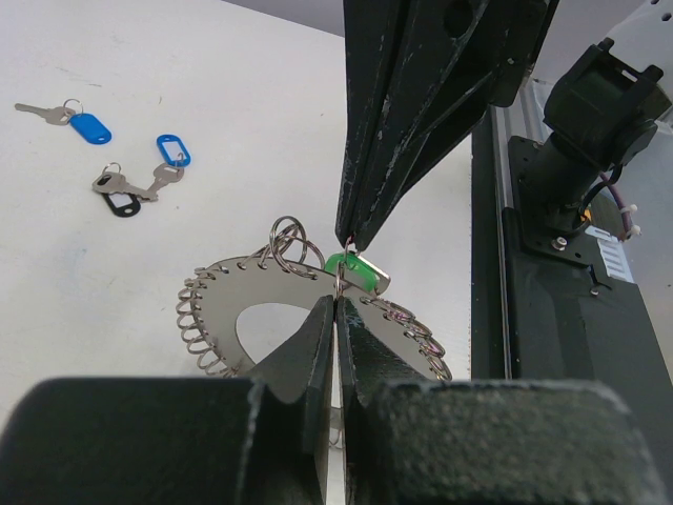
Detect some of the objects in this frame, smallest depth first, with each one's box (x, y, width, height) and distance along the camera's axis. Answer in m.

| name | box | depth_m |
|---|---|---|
| metal key ring holder | [176, 217, 275, 164] | 0.166 |
| black key tag | [102, 193, 39, 25] | 0.332 |
| silver key | [91, 170, 61, 30] | 0.340 |
| silver key | [147, 163, 37, 38] | 0.364 |
| blue key tag | [69, 113, 42, 31] | 0.379 |
| silver key | [15, 103, 61, 22] | 0.382 |
| blue key tag | [157, 134, 34, 33] | 0.382 |

